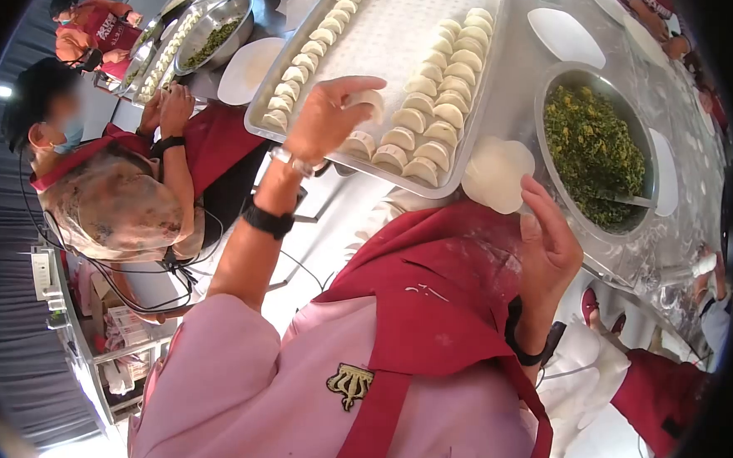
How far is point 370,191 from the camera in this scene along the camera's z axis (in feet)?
3.01

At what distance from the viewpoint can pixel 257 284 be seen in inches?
11.00

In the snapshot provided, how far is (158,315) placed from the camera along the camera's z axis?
0.44m

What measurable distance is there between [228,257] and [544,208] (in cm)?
33.6

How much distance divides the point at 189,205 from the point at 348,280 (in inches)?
15.33

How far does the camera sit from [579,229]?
1.029 feet

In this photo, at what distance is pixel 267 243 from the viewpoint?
270mm

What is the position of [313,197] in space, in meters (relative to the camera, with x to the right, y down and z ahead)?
(-0.226, -0.134, 1.075)

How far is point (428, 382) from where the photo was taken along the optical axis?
181 mm

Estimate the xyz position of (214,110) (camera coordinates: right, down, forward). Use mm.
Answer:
(-463, -365, 622)

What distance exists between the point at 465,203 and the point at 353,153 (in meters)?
0.24

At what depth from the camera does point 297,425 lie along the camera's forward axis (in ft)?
0.40

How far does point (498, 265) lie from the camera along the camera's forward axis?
417 millimetres

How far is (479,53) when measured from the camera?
13.37 inches

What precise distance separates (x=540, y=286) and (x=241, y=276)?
12.50 inches

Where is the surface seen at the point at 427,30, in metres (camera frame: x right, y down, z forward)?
(0.130, -0.400, 0.391)

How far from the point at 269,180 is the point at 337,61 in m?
0.33
